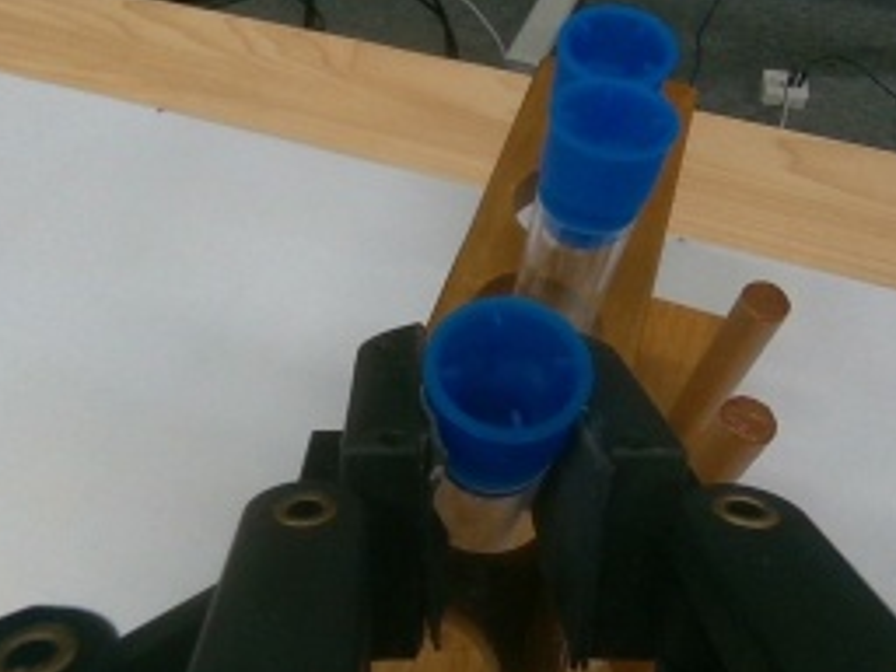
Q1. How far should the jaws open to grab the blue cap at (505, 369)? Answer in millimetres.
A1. 18 millimetres

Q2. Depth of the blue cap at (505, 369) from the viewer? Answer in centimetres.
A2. 8.7 centimetres

